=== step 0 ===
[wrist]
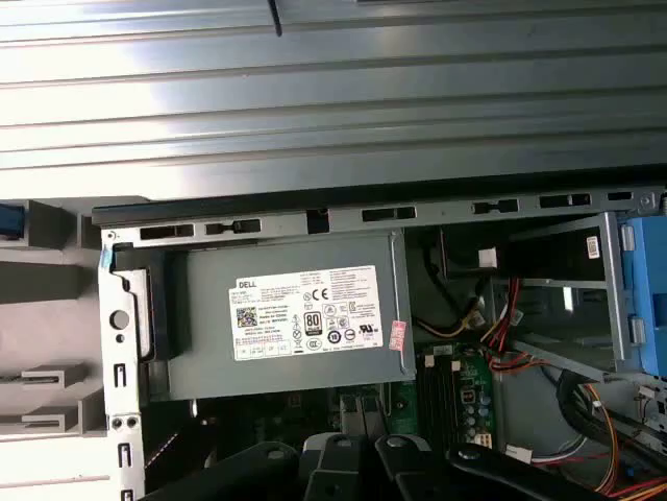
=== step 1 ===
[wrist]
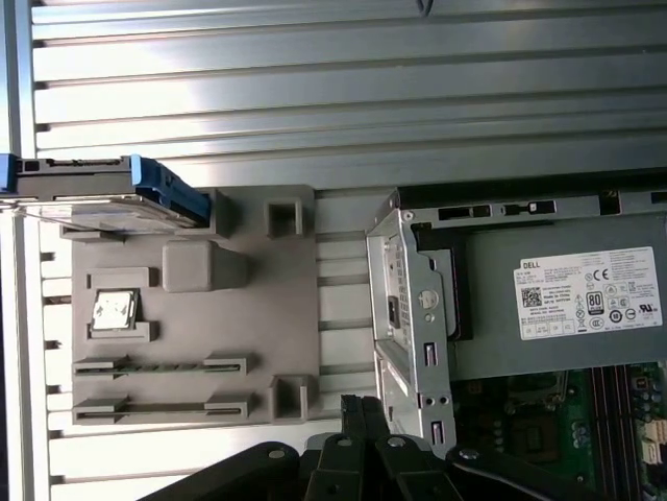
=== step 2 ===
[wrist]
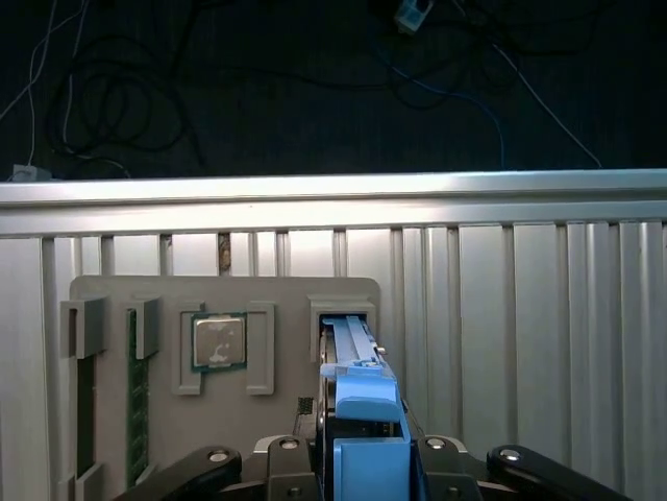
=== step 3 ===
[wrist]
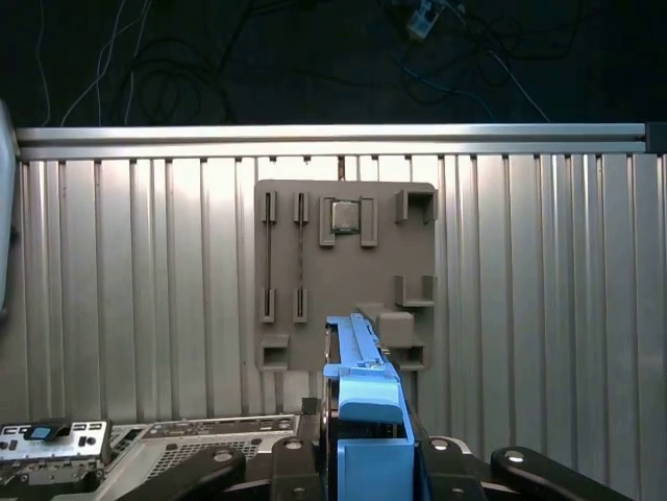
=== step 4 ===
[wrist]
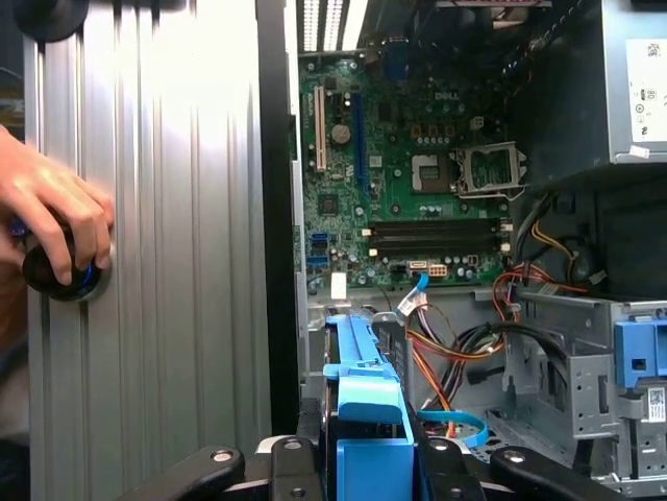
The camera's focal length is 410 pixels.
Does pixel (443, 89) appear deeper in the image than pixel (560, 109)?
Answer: yes
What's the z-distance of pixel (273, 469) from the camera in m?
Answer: 0.098 m
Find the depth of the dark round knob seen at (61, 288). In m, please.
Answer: 0.388 m
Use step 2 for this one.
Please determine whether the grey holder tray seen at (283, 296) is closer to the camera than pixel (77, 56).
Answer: yes
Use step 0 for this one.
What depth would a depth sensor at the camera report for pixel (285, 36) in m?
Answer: 0.383 m
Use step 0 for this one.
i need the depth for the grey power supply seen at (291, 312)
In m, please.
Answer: 0.214 m
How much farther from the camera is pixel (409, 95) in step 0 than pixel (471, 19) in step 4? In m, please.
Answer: 0.062 m
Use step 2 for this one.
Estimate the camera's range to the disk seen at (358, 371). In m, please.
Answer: 0.134 m
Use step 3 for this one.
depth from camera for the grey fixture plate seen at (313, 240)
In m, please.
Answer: 0.469 m
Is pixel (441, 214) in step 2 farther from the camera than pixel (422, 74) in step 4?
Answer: no
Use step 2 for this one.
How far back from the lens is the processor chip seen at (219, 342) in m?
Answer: 0.266 m
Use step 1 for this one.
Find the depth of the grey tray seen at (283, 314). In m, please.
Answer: 0.367 m
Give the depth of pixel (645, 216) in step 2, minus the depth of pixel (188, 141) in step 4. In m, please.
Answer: -0.144 m
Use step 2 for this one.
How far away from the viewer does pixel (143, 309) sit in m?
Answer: 0.250 m
